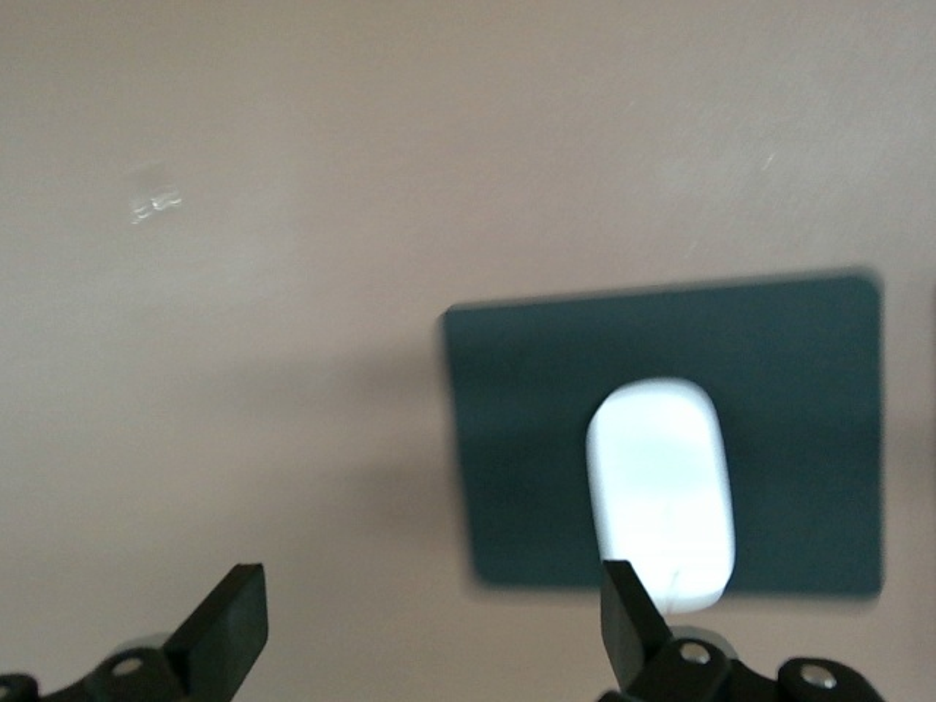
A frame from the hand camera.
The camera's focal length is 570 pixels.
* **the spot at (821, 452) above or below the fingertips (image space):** above
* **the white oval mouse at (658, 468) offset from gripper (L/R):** right by 9.9 centimeters
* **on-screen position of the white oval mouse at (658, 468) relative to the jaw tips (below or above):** above
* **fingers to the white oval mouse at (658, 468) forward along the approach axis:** 10.5 centimeters
